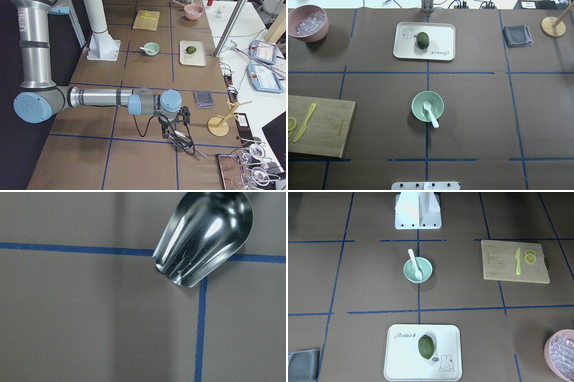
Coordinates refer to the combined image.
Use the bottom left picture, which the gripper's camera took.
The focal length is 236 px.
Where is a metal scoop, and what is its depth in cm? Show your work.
Location: (204, 239)
Edge pixels: (187, 192), (251, 224)
Size in pixels = sqrt((251 - 187)^2 + (224 - 192)^2) = 72 px
Real size ≈ 9.1 cm
Depth = focal length * real size / size in pixels = 236 * 9.1 / 72 = 29.8 cm
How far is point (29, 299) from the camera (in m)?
0.37
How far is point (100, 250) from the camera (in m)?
0.35
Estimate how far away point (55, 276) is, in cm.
36.3
